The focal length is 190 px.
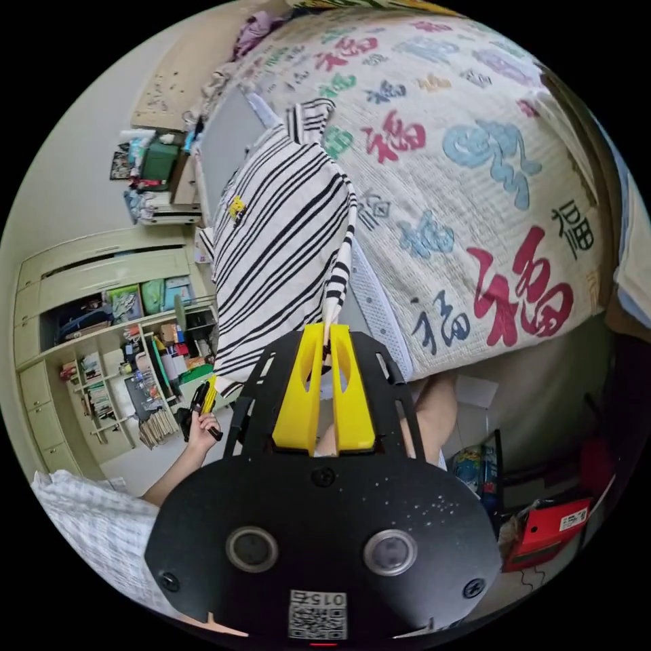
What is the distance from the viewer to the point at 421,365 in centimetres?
30.4

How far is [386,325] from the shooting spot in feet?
1.03

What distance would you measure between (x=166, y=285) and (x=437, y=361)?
2582 millimetres

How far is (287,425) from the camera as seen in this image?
6.3 cm

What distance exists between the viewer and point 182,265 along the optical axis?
187.1 centimetres

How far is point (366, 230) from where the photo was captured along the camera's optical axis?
0.972 ft

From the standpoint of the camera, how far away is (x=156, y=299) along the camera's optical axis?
1.61m

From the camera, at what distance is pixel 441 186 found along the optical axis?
20.6 centimetres

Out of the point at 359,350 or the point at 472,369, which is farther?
the point at 472,369

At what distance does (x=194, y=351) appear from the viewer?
79.74 inches

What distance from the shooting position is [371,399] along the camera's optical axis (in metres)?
0.07

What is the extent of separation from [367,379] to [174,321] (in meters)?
2.38

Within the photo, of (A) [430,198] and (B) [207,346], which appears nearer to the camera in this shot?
(A) [430,198]

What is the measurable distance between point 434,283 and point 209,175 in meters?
1.02

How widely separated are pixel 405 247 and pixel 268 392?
0.29 m

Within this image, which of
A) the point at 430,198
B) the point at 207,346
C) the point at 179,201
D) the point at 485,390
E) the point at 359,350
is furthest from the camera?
the point at 207,346

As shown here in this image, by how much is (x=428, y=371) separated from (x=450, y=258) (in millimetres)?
190

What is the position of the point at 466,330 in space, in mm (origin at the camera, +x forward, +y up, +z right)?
(246, -2, 214)

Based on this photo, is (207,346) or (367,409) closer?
(367,409)

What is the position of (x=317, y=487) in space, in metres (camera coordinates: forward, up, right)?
(0.041, -0.043, -0.003)

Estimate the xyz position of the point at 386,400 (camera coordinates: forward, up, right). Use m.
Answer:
(0.071, -0.029, 0.024)

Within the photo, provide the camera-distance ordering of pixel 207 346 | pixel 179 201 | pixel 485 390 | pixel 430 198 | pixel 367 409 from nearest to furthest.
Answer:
pixel 367 409
pixel 430 198
pixel 485 390
pixel 179 201
pixel 207 346
